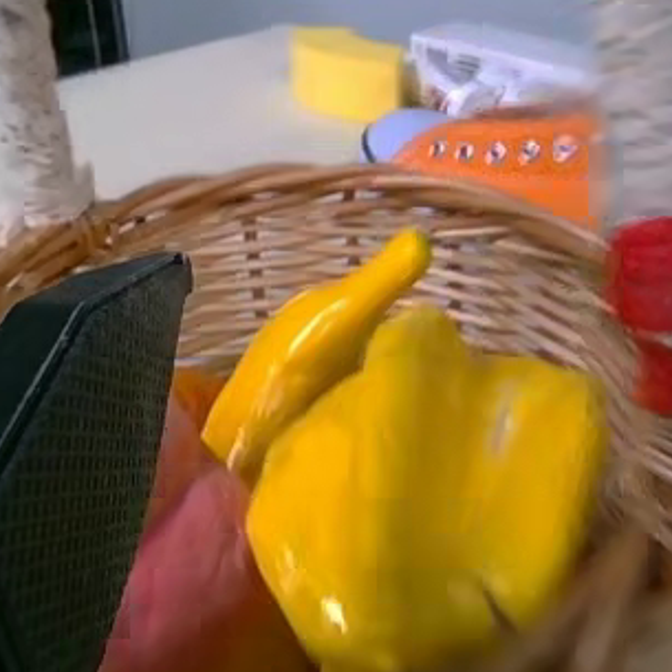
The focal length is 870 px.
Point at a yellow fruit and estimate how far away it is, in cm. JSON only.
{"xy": [426, 505], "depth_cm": 15.5}
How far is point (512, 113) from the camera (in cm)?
44.8
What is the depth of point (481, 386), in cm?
18.5
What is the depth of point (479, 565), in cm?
14.8
